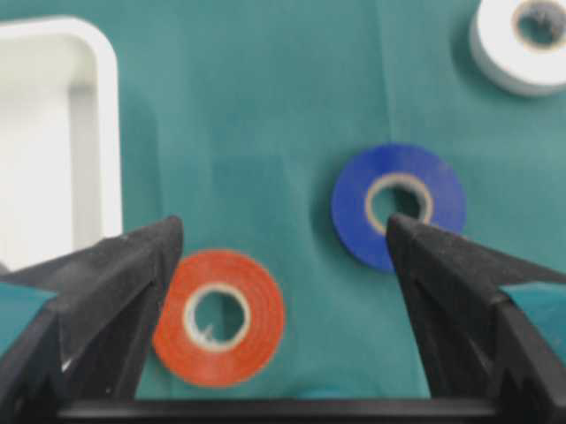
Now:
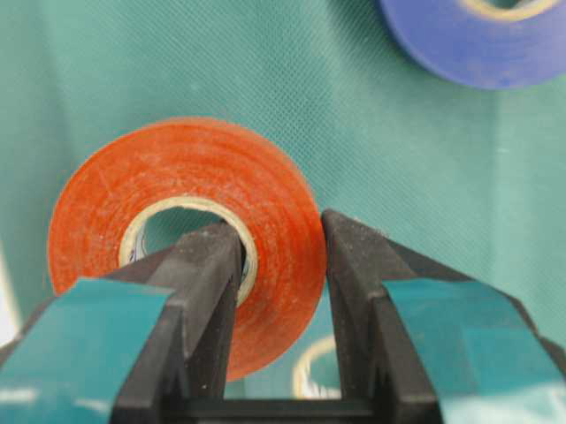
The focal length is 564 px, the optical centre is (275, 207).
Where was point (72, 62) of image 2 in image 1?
hidden
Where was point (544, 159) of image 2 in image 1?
hidden
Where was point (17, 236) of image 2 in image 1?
hidden
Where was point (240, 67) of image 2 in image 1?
[265, 265]
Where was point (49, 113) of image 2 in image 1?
hidden
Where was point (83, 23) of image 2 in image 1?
hidden
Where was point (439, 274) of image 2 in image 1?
on the gripper
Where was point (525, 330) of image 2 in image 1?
on the gripper
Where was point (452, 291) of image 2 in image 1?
on the gripper
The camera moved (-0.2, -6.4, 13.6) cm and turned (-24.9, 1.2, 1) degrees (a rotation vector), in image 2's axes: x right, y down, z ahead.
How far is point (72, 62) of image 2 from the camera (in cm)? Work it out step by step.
In image 1: hidden, so can't triangulate
Estimated depth ≈ 18.3 cm
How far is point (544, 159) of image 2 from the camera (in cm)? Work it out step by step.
In image 1: hidden, so can't triangulate
Estimated depth ≈ 19.1 cm
